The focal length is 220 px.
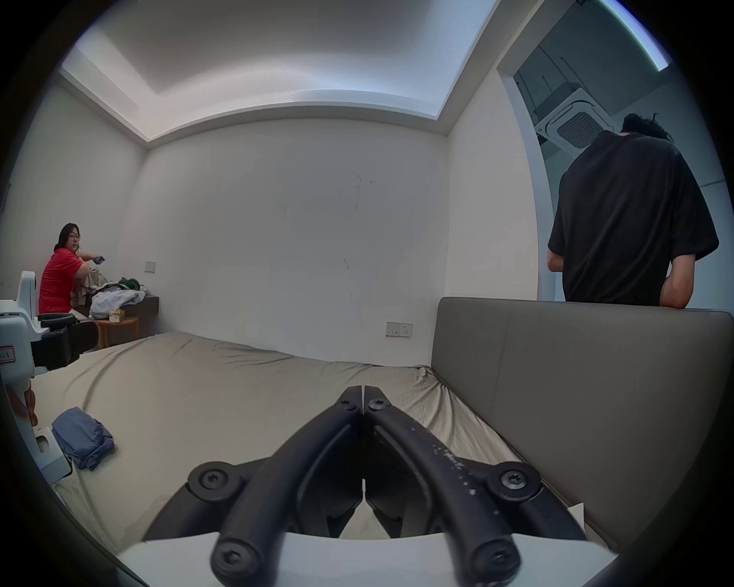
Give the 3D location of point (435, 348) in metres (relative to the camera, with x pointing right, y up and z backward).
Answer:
(0.443, -0.350, -1.336)

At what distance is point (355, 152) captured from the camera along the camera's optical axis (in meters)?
1.401

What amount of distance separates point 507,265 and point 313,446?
3.187 ft

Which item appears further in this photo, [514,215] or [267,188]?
[267,188]

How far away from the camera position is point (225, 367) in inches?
37.44

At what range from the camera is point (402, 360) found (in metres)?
1.425

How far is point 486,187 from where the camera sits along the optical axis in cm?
94.5

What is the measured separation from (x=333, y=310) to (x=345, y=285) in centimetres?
18.3

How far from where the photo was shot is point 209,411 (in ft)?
1.837

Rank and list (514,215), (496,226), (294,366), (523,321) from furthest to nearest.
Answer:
(294,366)
(496,226)
(514,215)
(523,321)

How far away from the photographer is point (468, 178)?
114.8 cm

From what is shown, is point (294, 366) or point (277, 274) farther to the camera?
point (277, 274)

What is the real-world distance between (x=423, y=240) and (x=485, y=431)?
46.94 inches

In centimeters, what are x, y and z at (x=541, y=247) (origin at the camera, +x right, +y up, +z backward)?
(62.8, 17.0, -60.8)

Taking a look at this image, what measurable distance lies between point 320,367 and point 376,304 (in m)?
0.533

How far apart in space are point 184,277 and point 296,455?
6.289 ft

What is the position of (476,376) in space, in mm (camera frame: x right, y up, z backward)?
(466, -350, -807)

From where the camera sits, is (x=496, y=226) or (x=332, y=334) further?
(x=332, y=334)

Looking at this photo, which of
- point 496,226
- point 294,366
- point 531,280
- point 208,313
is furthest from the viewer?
point 208,313

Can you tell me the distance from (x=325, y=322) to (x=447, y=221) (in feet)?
3.636

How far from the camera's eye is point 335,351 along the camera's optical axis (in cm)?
140.0

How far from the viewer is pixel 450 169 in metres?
1.406

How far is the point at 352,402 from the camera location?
0.299ft
